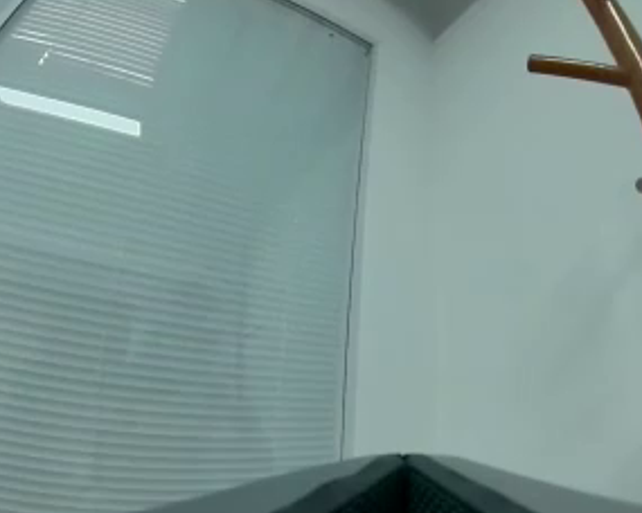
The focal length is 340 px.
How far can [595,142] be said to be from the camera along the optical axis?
538mm

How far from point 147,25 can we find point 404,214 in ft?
2.418

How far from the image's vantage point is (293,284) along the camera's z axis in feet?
2.220

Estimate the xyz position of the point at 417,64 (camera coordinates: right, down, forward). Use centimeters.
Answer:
(29.6, -65.0, 103.3)

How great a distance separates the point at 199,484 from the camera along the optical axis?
19.70 inches

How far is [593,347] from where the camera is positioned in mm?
463

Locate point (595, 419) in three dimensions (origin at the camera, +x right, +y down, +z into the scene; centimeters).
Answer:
(46.5, 28.1, 42.2)

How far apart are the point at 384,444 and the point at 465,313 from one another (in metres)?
0.355

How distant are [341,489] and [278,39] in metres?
0.944

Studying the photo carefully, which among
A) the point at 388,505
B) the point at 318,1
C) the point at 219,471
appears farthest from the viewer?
the point at 318,1

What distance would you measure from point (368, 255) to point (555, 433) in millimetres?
544

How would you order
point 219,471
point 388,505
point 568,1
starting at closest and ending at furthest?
point 388,505, point 219,471, point 568,1

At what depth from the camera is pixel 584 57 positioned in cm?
58.6

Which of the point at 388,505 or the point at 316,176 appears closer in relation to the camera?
the point at 388,505

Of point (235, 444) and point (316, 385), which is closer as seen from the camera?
point (235, 444)

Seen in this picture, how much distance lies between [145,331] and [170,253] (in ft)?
0.453

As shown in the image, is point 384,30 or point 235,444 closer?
point 235,444

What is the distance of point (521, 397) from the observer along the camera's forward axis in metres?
0.562

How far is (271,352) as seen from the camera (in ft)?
2.046

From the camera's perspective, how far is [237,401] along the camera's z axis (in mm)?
572

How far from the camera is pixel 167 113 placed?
0.643 metres

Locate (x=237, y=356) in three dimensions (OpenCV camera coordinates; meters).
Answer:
(-0.152, 0.175, 0.595)

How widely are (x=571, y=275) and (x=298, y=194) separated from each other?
57.8 cm
